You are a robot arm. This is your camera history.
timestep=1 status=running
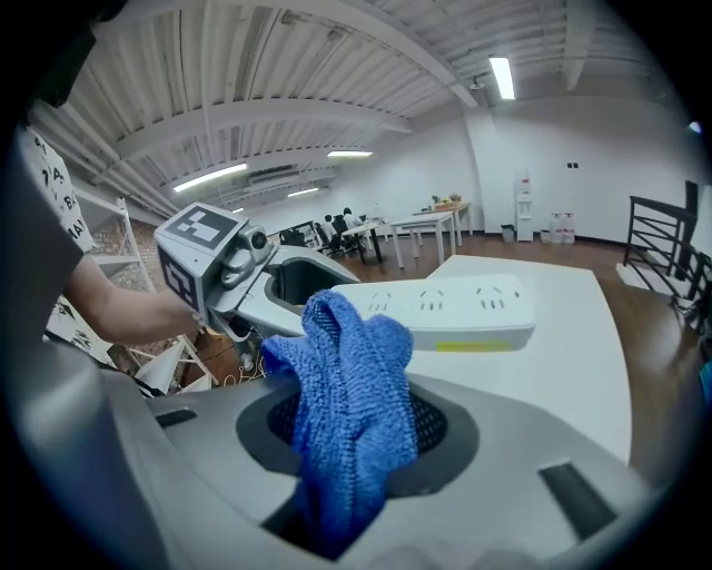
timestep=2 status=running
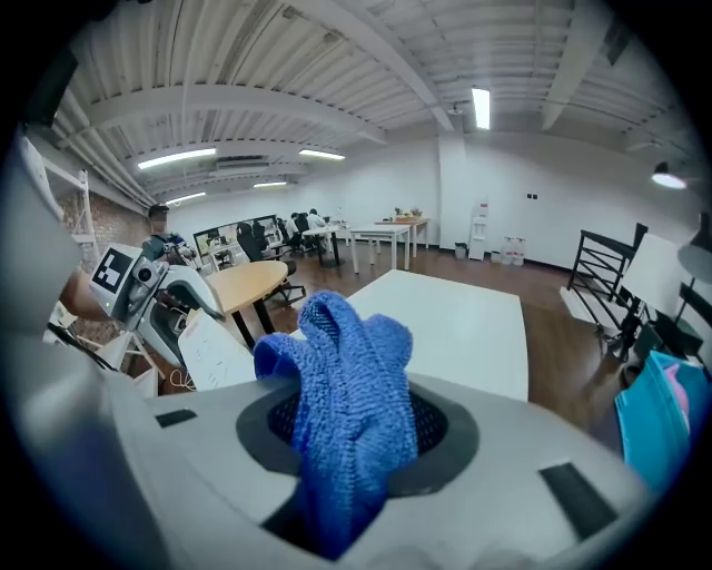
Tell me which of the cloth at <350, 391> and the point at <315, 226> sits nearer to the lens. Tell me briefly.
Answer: the cloth at <350, 391>
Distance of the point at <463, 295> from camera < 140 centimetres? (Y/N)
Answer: Y
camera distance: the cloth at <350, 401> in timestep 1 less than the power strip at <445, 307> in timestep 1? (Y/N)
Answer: Y
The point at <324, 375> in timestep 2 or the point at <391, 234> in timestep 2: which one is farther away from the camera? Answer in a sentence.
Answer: My answer is the point at <391, 234> in timestep 2.
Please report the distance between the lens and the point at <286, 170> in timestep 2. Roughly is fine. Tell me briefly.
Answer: 458 centimetres, roughly.
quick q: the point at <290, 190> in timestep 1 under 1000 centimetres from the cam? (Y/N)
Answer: Y
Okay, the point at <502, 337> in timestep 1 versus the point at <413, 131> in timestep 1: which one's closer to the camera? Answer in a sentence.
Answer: The point at <502, 337> in timestep 1 is in front.
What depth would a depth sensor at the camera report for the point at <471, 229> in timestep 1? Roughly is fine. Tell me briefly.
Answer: Around 326 centimetres.
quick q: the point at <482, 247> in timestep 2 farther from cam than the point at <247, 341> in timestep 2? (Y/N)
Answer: Y
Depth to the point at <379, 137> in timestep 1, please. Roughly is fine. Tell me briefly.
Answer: 356 centimetres, roughly.
